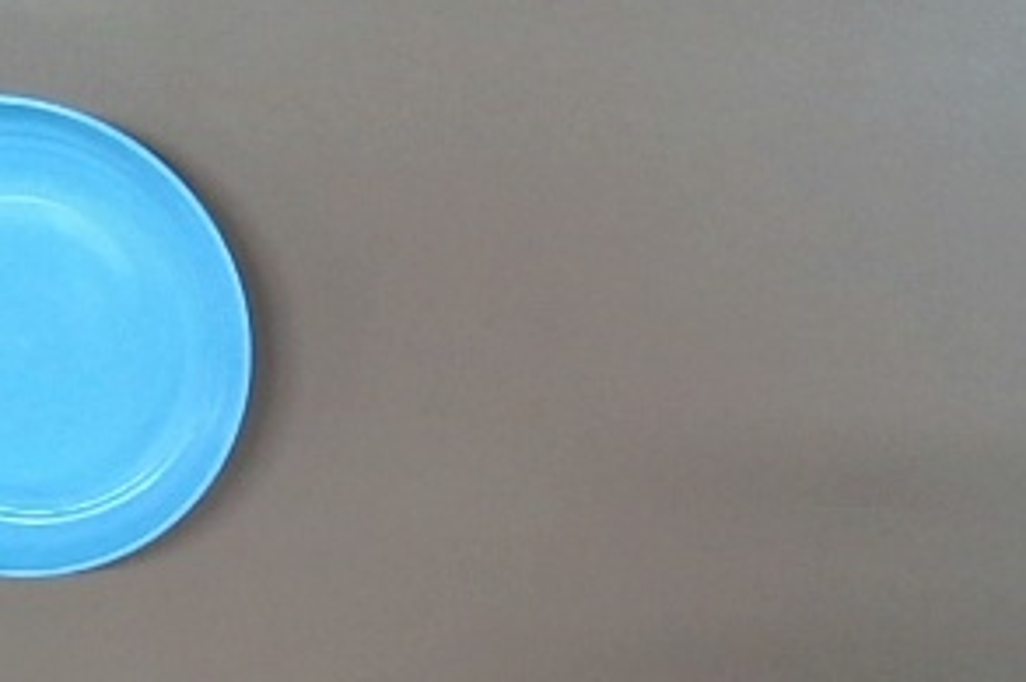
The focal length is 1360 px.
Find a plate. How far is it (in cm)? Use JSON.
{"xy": [8, 330], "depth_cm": 56.8}
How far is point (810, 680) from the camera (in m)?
0.632
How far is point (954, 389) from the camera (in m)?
0.595
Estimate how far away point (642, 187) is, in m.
0.565
